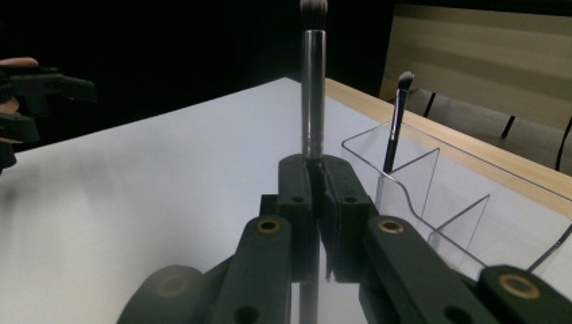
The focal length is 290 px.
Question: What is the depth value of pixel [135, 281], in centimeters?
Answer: Somewhere near 25.0 centimeters.

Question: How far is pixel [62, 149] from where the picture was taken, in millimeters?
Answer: Approximately 456 millimeters.

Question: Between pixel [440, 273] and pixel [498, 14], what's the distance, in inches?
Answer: 58.1 inches

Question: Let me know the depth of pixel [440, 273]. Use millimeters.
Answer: Close to 53 millimeters.

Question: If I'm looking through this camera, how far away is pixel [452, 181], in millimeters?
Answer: Somewhere near 208 millimeters.

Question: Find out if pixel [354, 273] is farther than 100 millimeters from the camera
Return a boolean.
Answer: false

